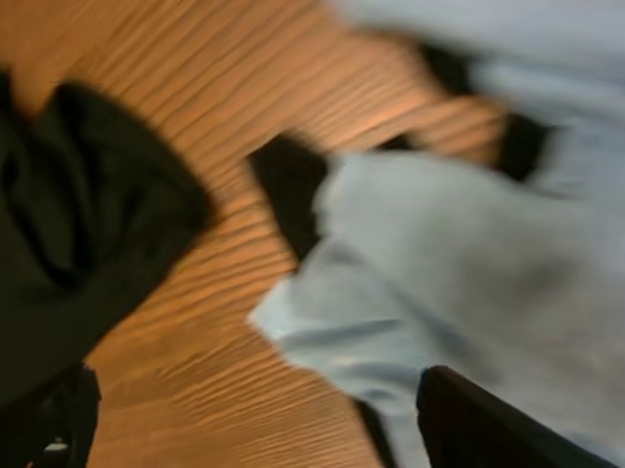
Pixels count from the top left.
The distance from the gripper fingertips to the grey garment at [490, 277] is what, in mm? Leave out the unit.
107

